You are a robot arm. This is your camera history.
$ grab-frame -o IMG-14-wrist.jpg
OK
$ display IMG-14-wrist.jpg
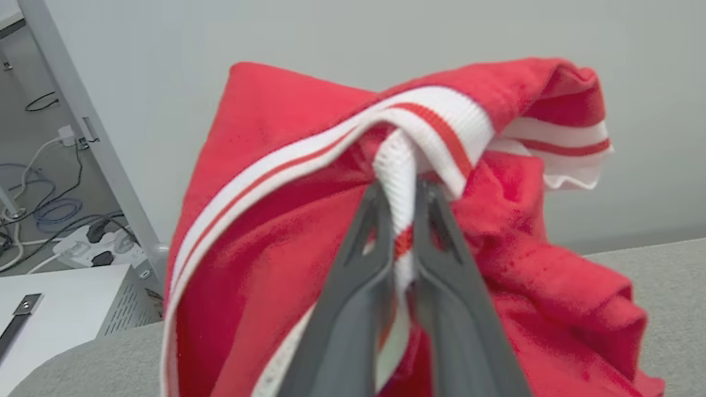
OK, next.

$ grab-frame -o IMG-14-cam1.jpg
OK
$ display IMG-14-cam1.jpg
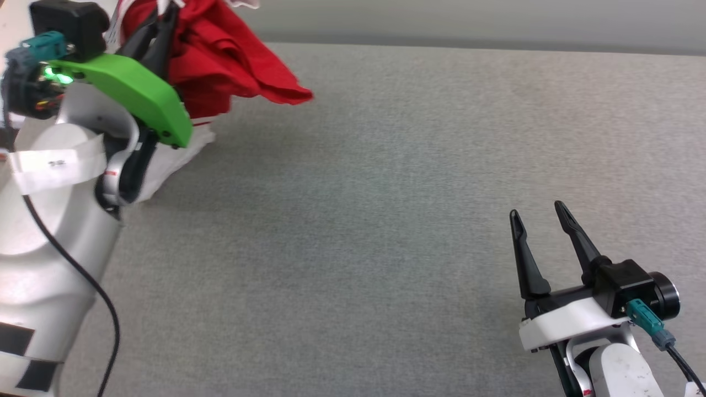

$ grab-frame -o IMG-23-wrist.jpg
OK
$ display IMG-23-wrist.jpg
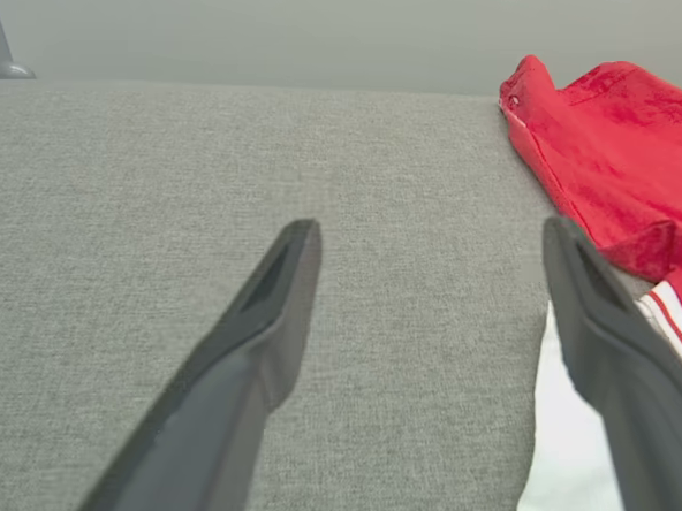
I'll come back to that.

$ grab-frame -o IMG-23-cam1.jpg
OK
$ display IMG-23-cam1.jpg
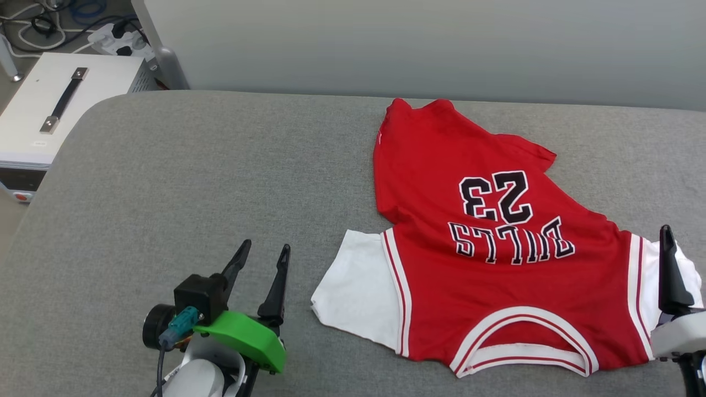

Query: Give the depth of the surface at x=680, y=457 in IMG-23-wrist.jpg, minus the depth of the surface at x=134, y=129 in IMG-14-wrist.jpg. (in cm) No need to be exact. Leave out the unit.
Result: -50
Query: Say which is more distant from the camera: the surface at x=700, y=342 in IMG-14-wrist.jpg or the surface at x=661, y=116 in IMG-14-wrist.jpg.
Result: surface at x=661, y=116 in IMG-14-wrist.jpg
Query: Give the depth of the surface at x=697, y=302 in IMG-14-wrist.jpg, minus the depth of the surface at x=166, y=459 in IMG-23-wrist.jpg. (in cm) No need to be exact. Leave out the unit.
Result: 29
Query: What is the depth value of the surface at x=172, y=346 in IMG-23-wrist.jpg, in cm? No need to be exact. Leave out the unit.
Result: 23
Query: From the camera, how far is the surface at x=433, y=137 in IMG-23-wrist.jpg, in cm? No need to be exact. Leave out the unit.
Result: 36
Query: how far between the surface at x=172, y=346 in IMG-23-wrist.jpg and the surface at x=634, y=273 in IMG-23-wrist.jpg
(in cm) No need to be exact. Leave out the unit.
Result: 21
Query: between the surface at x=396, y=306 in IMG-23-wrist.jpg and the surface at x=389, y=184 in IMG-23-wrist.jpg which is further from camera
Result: surface at x=389, y=184 in IMG-23-wrist.jpg
